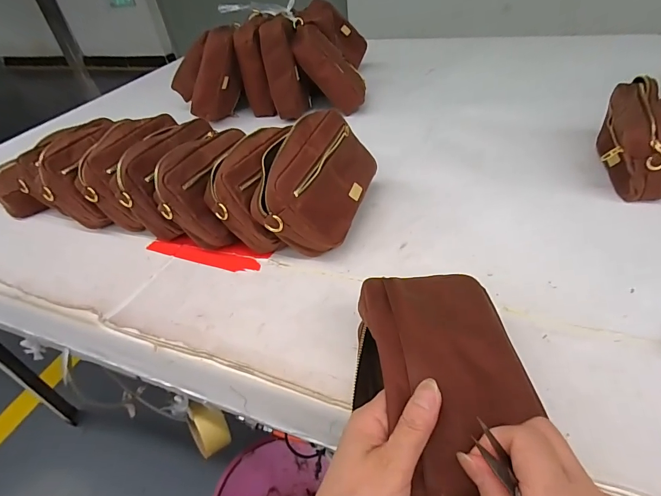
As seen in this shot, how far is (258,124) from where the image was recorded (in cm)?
94.5

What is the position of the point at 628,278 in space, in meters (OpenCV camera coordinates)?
(0.347, 0.035, 0.435)

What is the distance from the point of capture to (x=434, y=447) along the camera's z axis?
24.7cm

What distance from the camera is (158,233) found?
55.1 centimetres

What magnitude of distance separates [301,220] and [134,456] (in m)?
1.451

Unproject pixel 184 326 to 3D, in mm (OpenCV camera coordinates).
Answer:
(-166, 89, 425)

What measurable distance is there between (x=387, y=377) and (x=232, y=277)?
0.911 feet

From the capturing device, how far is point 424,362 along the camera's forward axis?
0.903 ft

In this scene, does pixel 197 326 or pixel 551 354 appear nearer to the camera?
pixel 551 354

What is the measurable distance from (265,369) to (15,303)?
15.95 inches

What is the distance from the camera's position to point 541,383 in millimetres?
342

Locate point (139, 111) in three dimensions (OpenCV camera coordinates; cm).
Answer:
(-65.6, -46.8, 128.1)

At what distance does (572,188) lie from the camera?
22.27 inches

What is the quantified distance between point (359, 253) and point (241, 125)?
1.958 feet

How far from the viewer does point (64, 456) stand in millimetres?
1251

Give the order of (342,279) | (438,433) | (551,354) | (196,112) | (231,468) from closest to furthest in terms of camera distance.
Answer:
(438,433), (551,354), (342,279), (231,468), (196,112)

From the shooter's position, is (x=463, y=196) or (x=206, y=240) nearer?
(x=206, y=240)

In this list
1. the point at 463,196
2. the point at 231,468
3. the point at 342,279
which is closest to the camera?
the point at 342,279

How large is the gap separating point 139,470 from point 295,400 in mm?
1454

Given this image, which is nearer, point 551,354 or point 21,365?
point 551,354

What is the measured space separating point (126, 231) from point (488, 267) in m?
0.542

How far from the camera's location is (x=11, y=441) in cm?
116.4

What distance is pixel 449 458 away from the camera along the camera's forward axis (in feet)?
0.795
